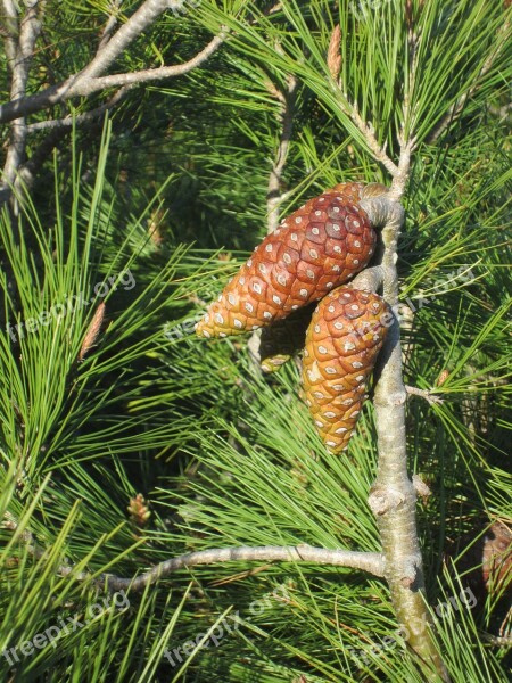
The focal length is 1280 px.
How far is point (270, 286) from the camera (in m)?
0.517
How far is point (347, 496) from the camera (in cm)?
64.8
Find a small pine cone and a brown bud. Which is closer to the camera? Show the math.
Small pine cone: at (296, 263), depth ≈ 51.5 cm
Brown bud: at (92, 331), depth ≈ 58.6 cm
Compare the depths: 51.5 < 58.6
Closer: small pine cone
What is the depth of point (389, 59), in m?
0.578
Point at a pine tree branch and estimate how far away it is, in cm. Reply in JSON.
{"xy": [393, 451], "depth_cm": 55.4}
